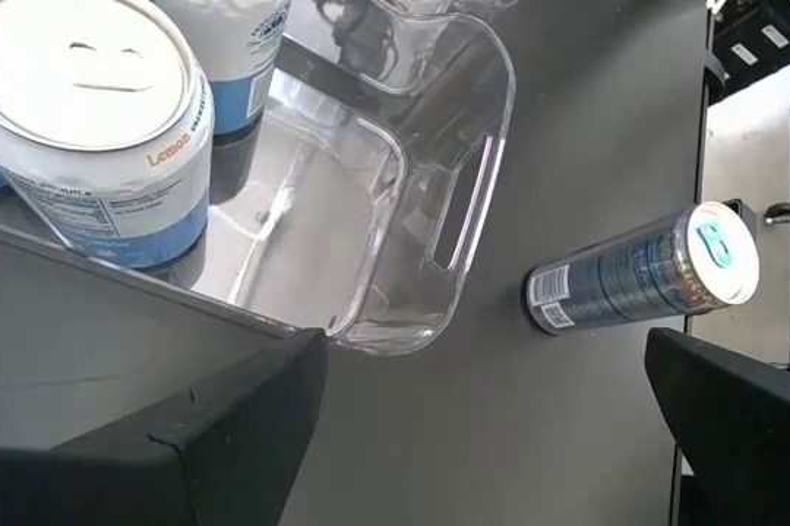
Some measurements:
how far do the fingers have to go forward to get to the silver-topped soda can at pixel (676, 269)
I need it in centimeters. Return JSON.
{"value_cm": 11.6}
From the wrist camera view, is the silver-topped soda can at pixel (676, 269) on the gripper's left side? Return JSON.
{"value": false}
